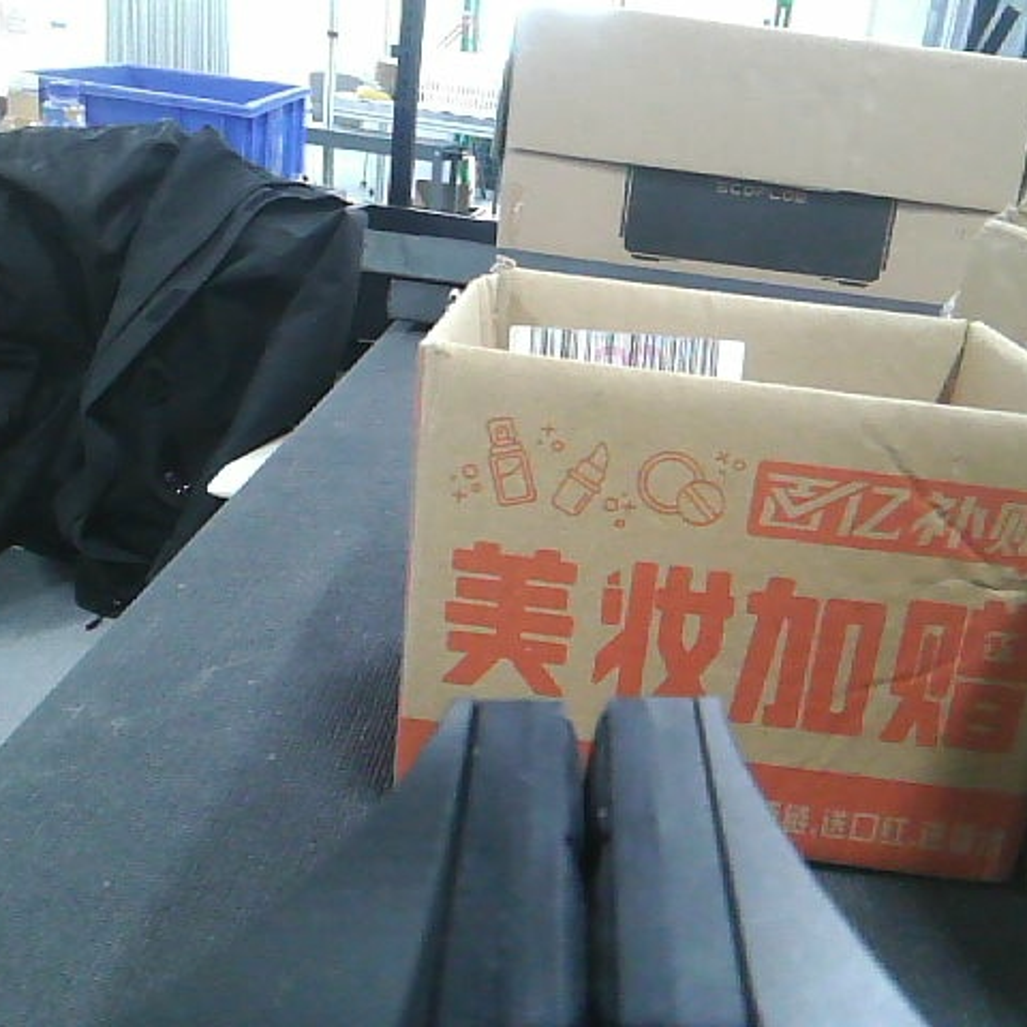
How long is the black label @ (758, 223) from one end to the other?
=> 23.0 cm
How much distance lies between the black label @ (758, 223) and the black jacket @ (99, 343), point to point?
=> 65.1 cm
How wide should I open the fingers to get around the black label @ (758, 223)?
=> 7.2 cm
